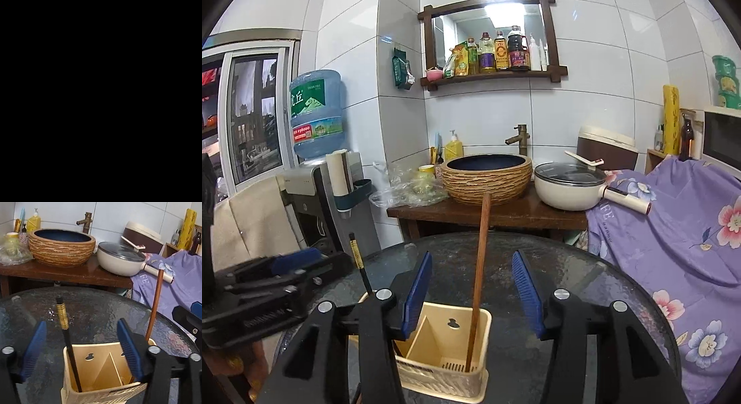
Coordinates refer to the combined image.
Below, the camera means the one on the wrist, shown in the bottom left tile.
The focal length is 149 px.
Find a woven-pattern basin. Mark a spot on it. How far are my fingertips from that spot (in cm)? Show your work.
Where the fingertips would meet: pixel (81, 321), depth ≈ 13.1 cm
Woven-pattern basin: pixel (62, 247), depth ≈ 67.7 cm
Forward = object depth - fingertip depth = 67.7 - 13.1 = 54.6 cm
Right of the fingertips ≈ -9.3 cm
Down from the fingertips ≈ -19.9 cm
Straight-line distance = sqrt(forward^2 + right^2 + down^2) = sqrt(54.6^2 + (-9.3)^2 + (-19.9)^2) = 58.9 cm
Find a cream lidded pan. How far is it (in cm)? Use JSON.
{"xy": [118, 260], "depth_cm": 72.5}
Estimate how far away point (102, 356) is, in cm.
20.7
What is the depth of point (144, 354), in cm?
7.1
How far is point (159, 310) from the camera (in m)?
0.710
